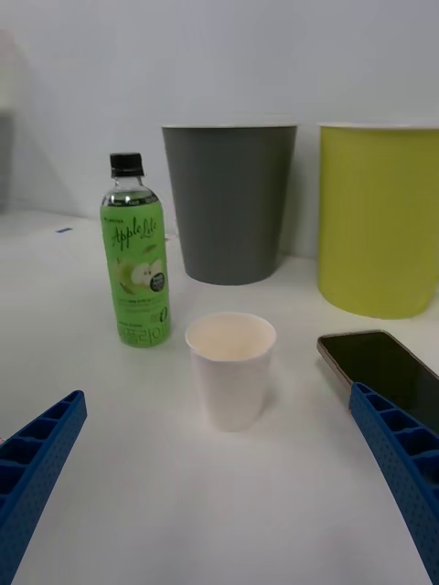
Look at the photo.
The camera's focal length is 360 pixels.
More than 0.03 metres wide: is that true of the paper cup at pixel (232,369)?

yes

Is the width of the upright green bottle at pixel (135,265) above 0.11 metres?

no

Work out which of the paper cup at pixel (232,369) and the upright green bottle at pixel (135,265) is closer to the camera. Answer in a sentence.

Between the paper cup at pixel (232,369) and the upright green bottle at pixel (135,265), the one more in the foreground is the paper cup.

